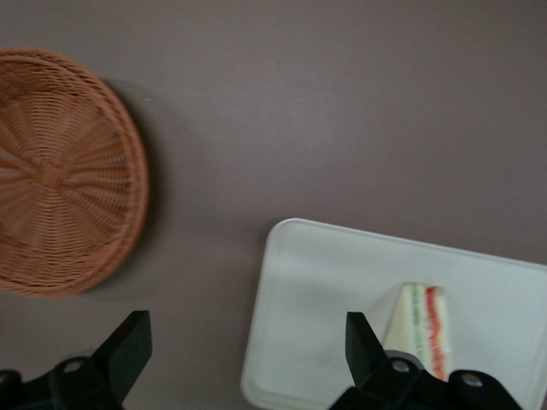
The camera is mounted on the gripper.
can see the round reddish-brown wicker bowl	yes
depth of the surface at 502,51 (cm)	37.8
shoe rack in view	no
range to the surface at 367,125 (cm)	40.1
